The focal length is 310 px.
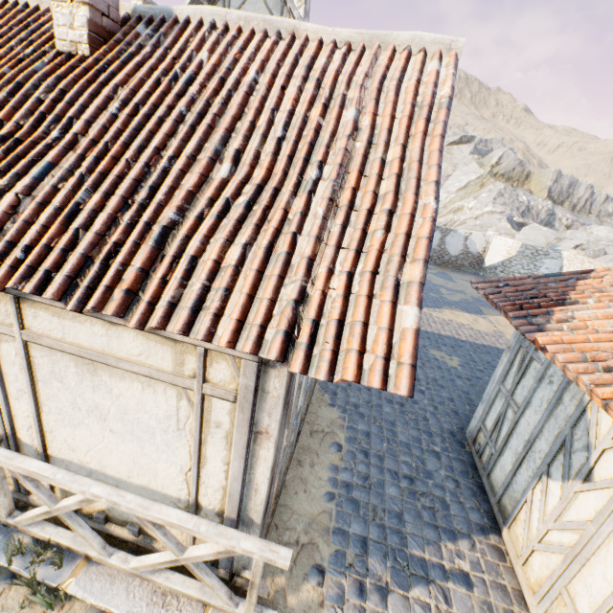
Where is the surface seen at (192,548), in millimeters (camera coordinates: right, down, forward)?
(-1092, 2327, 2949)

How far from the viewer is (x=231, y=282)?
8.04 feet

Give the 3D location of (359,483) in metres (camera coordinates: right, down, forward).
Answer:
(0.84, 2.78, 4.83)

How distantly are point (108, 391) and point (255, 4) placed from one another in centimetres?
1101

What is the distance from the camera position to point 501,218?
28.8 m

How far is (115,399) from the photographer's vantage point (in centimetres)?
288

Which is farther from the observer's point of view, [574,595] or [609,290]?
[609,290]

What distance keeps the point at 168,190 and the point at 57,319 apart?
4.95 feet

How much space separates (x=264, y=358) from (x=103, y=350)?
1488 mm

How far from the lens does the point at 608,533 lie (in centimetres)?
296

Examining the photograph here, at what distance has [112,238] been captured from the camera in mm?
2748

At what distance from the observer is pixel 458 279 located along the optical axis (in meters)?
20.8

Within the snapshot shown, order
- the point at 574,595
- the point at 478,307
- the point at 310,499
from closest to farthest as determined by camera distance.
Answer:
the point at 574,595, the point at 310,499, the point at 478,307

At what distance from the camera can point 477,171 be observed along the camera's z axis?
40.1 meters

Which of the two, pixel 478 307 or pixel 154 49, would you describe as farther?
pixel 478 307

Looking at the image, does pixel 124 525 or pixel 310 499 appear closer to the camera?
pixel 124 525

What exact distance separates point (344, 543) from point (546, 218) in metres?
42.6

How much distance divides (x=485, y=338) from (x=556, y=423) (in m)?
8.31

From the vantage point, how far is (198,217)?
9.07 feet

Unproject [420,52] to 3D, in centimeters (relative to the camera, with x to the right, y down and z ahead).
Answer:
(139, -308, 371)

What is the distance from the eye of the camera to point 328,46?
12.8 ft

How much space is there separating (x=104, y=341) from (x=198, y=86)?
9.89 ft

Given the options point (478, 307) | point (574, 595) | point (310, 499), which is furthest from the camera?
point (478, 307)
